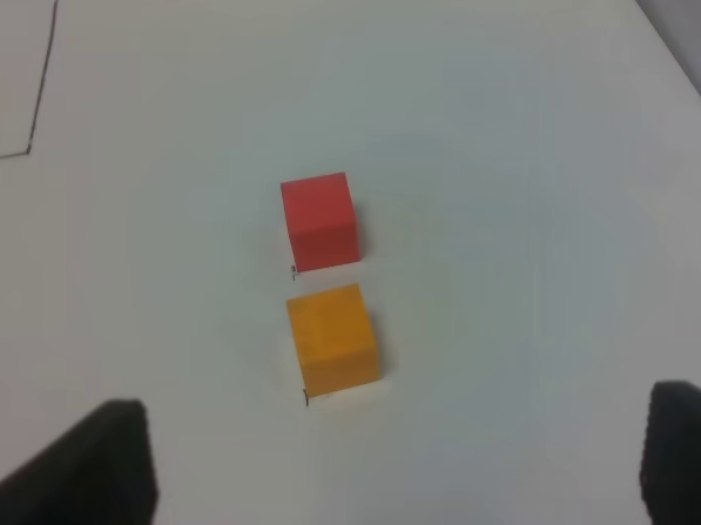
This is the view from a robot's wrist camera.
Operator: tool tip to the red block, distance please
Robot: approximately 31.0 centimetres
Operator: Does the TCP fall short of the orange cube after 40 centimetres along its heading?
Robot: no
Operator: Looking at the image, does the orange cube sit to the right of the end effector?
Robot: no
